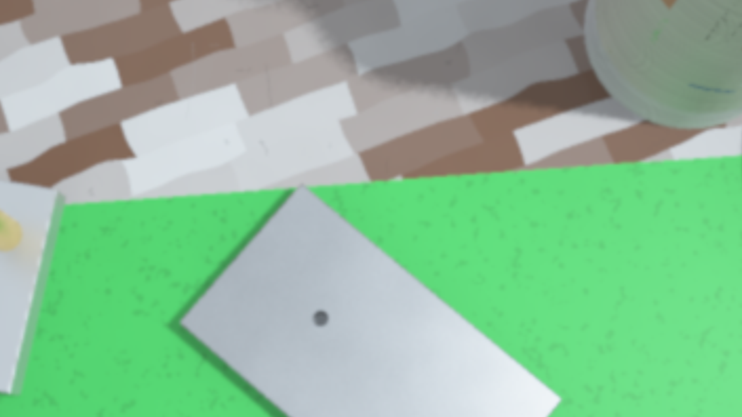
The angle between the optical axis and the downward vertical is 14 deg.
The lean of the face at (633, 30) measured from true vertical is 0 deg.
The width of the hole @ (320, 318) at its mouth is 0.5 centimeters.
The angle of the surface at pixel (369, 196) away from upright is 90 deg.
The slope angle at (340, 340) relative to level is 0 deg.
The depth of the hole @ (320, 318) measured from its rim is 0.7 centimeters.
